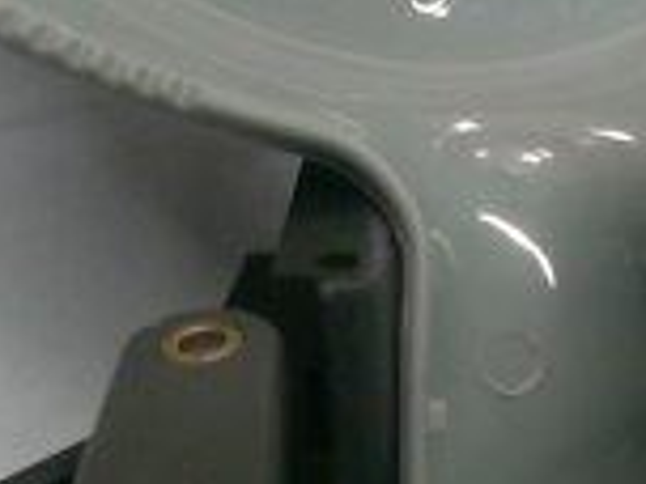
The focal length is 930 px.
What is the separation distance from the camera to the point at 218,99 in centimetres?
8.8

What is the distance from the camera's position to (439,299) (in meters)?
0.092

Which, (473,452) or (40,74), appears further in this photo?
(40,74)

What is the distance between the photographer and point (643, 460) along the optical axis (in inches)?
3.29

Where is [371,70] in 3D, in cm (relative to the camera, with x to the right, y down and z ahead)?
(0.6, -2.1, 11.4)

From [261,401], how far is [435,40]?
6.1 cm

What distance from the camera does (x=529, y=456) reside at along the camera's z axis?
85 mm

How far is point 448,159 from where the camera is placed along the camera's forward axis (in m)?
0.099

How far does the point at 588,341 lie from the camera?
89 millimetres

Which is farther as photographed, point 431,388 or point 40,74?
point 40,74

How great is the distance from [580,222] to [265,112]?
0.034 meters

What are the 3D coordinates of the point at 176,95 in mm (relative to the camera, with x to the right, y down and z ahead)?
(-13, -13, 87)

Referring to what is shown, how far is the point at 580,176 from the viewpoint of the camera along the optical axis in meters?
0.096

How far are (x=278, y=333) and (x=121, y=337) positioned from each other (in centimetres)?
5.3

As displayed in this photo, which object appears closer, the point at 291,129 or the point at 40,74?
the point at 291,129

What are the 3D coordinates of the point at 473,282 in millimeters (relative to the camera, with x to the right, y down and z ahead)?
(15, 4, 93)

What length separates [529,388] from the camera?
0.088 m

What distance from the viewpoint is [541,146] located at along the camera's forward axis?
0.099m

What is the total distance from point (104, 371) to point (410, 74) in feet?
0.185

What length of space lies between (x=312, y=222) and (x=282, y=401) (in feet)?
0.072
